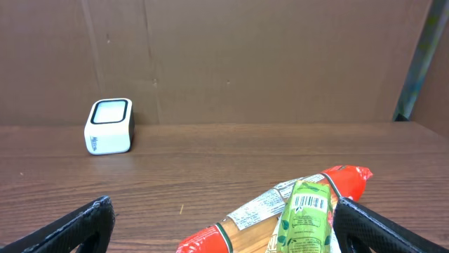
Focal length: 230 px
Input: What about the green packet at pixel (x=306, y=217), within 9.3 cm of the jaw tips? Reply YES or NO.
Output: NO
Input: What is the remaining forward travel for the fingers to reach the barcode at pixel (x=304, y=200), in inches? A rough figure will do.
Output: 4 in
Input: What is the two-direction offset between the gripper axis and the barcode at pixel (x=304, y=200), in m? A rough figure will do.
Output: 0.09 m right; 0.10 m down
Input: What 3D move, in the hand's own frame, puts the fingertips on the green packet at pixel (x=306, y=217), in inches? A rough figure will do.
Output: 3 in right; 4 in down; 4 in forward
